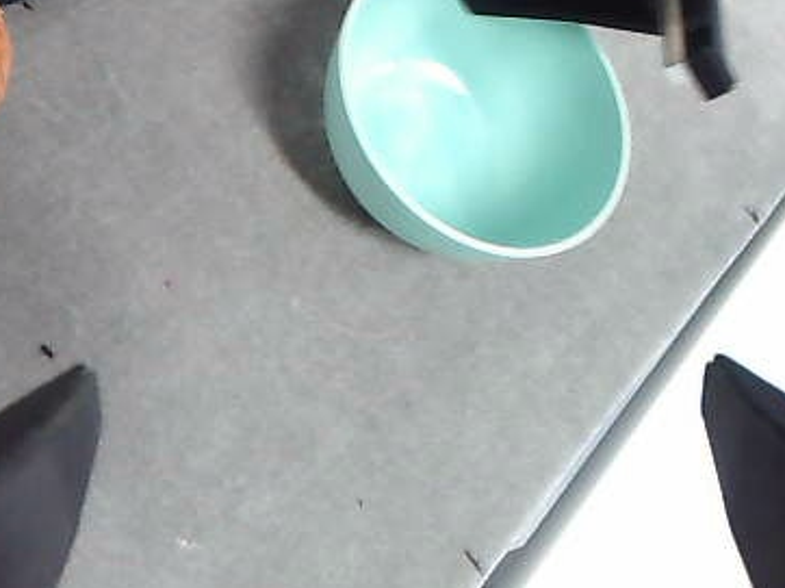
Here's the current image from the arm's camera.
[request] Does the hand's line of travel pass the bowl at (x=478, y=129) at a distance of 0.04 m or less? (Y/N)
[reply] N.
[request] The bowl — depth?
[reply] 0.403 m.
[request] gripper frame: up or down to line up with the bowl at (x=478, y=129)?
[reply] Down.
